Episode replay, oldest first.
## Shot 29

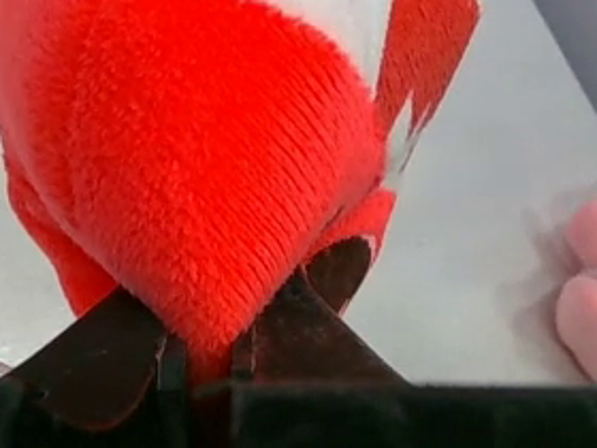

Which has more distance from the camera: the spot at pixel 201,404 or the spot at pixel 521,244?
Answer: the spot at pixel 521,244
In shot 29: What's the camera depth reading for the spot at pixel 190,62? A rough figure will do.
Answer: 10 centimetres
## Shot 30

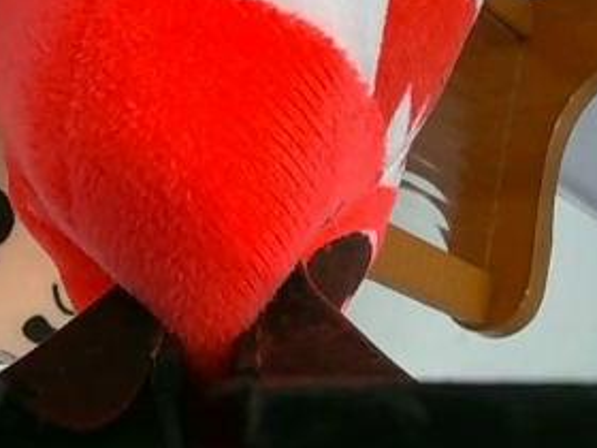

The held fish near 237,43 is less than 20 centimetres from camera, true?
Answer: yep
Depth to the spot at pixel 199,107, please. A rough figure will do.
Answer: 10 centimetres
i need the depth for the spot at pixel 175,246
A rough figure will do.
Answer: 10 centimetres
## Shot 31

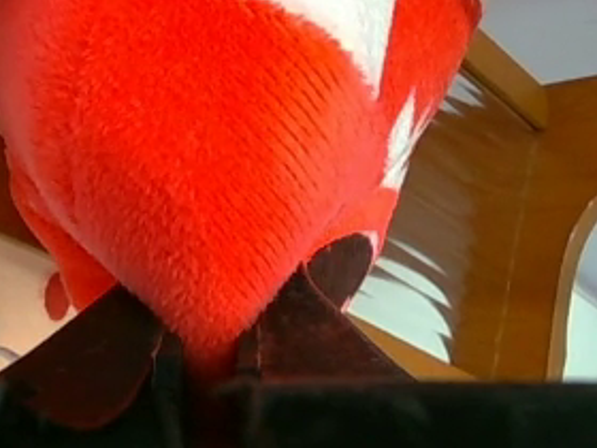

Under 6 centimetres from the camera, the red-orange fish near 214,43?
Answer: nope
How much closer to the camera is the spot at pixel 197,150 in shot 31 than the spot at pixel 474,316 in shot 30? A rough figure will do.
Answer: 23 centimetres
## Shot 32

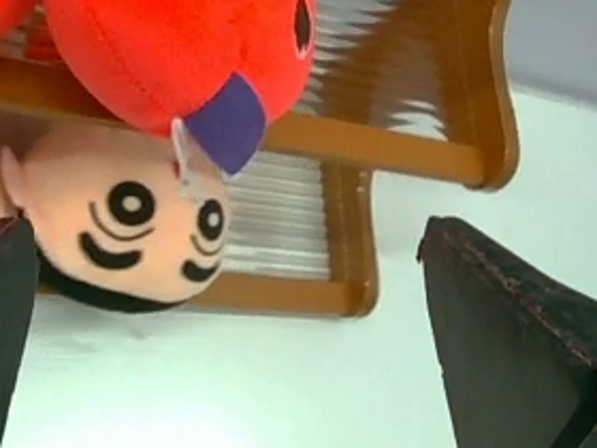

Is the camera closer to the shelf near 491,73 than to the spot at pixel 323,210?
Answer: yep
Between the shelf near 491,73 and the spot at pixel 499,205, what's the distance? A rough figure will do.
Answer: 24 centimetres
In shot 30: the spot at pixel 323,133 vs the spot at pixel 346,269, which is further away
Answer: the spot at pixel 346,269
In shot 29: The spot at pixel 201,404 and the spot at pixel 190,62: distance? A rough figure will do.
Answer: 4 centimetres
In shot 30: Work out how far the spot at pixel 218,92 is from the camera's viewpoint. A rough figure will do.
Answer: 10 centimetres
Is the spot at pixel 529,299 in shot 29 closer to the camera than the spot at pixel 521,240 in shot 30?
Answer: nope
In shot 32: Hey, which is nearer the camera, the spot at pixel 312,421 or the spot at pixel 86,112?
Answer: the spot at pixel 86,112
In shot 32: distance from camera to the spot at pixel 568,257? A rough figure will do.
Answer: 70 centimetres
